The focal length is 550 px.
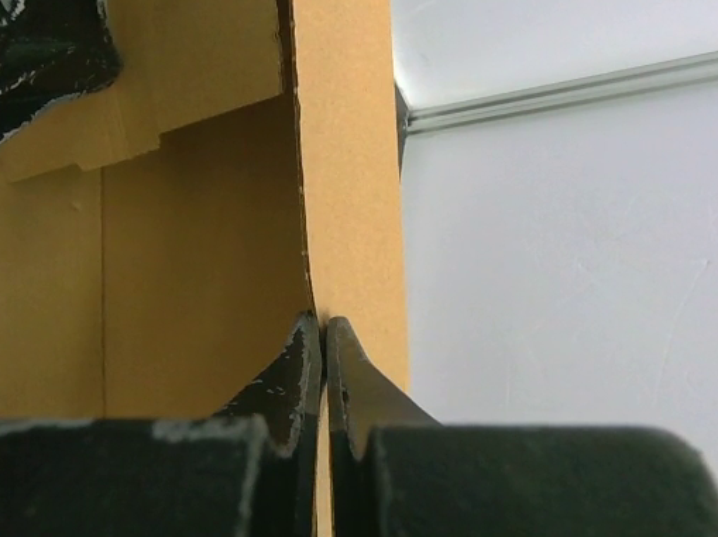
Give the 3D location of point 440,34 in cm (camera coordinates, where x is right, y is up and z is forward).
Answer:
(10.4, 29.9, 70.2)

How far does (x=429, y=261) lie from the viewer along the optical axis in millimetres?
734

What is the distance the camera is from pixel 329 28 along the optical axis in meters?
0.160

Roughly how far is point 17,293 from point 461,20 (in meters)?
0.608

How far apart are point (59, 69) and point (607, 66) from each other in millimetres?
724

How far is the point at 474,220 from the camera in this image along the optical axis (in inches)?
28.97

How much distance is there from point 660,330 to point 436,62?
1.413 ft

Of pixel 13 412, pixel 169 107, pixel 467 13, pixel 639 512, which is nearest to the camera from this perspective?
pixel 639 512

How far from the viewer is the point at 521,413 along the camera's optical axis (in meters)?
0.608

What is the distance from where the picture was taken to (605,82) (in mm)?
727

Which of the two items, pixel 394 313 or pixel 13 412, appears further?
pixel 13 412

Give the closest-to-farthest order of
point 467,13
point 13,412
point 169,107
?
point 169,107 < point 13,412 < point 467,13

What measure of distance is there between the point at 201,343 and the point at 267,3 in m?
0.150

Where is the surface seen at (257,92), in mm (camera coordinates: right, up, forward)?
(-29, 51, 157)

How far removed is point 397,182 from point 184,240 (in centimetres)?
10.9

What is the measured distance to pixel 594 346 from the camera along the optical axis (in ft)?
2.001

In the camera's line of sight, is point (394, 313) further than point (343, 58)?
Yes

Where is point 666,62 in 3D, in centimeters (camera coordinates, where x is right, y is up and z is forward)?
(38.2, 25.7, 69.8)

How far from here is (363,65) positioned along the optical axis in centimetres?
17.7

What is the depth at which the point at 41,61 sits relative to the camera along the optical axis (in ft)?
0.465

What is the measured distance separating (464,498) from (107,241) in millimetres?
283

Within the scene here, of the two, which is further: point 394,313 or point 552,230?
point 552,230

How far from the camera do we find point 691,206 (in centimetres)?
63.2
